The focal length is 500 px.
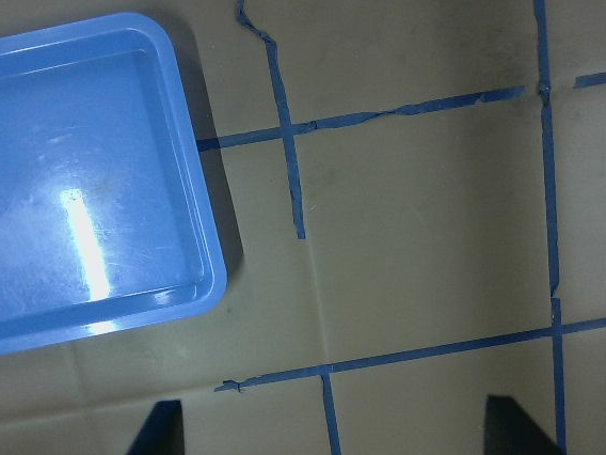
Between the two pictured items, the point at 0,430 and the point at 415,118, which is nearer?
the point at 415,118

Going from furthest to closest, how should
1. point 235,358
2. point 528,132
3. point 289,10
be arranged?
point 235,358, point 528,132, point 289,10

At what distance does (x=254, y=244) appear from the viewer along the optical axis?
47.6 cm

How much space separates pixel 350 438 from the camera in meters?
0.525

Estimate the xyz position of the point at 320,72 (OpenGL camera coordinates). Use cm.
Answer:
(1.6, 13.9, -44.6)

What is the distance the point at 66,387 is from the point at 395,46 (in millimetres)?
459

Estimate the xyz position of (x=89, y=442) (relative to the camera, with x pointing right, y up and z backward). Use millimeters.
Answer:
(-223, -225, -512)

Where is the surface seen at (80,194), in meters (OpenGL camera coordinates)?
(-0.206, 0.030, -0.457)

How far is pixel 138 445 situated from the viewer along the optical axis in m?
0.118

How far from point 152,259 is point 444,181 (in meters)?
0.288

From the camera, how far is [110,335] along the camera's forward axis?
19.23 inches

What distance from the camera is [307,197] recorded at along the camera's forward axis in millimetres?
469

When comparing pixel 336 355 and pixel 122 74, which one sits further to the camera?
pixel 336 355

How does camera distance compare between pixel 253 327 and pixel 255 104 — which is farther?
pixel 253 327

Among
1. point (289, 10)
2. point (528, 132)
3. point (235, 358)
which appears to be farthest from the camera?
point (235, 358)

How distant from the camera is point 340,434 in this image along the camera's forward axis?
523 mm

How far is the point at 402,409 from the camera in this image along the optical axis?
0.520 m

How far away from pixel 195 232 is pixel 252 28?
0.190 m

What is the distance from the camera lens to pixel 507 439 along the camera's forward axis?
0.426 feet

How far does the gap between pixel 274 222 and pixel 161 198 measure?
108mm

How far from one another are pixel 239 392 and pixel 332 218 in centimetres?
20.4

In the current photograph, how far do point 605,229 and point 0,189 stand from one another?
577 mm

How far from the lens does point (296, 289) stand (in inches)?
19.18
